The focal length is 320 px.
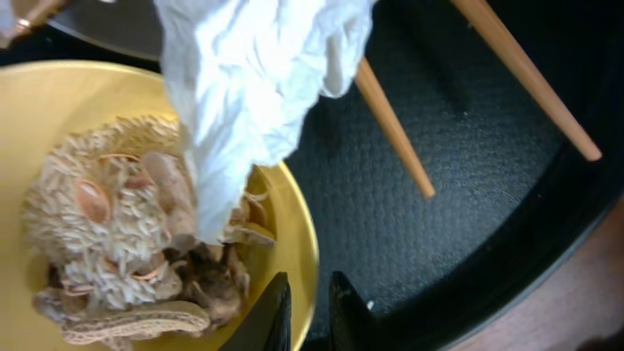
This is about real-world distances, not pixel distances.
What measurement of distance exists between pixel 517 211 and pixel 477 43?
0.083m

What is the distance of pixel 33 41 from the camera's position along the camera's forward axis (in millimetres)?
105

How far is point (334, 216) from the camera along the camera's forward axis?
14.4 centimetres

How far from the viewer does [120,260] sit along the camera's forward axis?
0.357 ft

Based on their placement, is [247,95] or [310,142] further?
[310,142]

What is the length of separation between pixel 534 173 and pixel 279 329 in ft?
0.487

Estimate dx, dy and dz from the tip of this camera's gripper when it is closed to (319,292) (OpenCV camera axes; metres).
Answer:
(0.004, 0.022, 0.056)

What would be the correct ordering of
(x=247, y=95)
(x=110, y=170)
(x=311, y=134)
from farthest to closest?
(x=311, y=134) > (x=110, y=170) > (x=247, y=95)

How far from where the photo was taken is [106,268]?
10.8cm

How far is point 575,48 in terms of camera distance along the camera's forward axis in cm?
14.2

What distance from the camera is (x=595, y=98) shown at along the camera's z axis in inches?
5.79

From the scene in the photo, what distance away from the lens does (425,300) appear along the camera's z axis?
0.515 feet

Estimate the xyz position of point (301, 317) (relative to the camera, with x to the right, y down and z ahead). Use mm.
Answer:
(-4, 47, 104)

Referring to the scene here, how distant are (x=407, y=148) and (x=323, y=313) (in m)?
0.088

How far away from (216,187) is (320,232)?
0.262 ft

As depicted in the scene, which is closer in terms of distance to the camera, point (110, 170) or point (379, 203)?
point (110, 170)

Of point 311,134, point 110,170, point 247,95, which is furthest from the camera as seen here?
point 311,134

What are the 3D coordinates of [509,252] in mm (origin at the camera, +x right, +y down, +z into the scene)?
(96, 37, 154)

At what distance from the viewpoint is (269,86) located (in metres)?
0.072

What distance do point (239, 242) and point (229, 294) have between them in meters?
0.019

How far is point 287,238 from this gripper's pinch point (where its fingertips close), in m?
0.024

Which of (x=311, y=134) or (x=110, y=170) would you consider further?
(x=311, y=134)

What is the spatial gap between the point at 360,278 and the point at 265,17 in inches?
4.87

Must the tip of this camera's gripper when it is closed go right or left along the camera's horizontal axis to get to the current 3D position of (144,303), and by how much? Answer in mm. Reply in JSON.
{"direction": "left", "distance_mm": 56}

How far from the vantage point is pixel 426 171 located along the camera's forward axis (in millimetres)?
145

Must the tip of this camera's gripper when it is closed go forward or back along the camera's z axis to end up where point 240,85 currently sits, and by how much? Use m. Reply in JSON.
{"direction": "back", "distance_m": 0.026}

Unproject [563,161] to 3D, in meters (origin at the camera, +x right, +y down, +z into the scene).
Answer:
(0.121, -0.007, 0.151)
